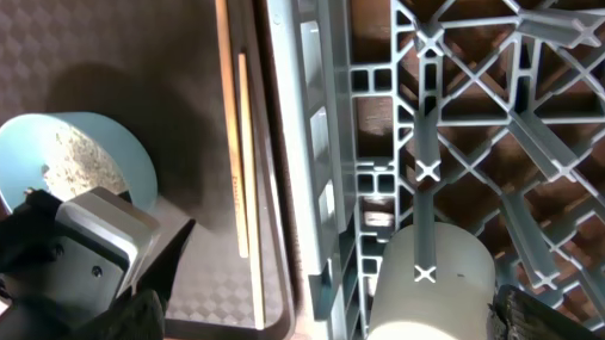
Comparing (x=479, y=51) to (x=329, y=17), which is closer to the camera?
(x=329, y=17)

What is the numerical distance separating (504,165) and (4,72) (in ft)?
1.248

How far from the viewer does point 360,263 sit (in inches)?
11.05

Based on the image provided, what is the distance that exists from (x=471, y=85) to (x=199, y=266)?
26.3 cm

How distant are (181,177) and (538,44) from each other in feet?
0.843

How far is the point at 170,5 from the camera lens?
26.0 centimetres

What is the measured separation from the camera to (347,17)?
223 mm

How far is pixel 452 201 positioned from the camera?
0.256 m

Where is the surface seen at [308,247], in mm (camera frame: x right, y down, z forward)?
(3, 37, 186)

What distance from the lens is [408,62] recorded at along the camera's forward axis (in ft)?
0.742

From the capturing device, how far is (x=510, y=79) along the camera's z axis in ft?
0.686

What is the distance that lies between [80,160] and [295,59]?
0.235 m

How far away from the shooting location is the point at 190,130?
0.960ft

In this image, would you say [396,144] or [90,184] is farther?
[90,184]

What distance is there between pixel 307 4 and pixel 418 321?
157 mm

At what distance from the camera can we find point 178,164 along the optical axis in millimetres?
307

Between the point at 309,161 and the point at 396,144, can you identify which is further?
the point at 396,144

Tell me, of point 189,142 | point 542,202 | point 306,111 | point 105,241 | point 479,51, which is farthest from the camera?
point 189,142

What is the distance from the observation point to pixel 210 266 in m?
0.341

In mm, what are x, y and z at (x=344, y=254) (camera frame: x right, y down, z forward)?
(27, 55, 247)

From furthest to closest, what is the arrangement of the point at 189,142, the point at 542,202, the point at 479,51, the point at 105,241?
the point at 189,142 > the point at 542,202 > the point at 479,51 > the point at 105,241

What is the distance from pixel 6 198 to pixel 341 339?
279 millimetres

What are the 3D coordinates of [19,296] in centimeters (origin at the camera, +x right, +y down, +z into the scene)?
(-15.0, 6.7, 20.9)
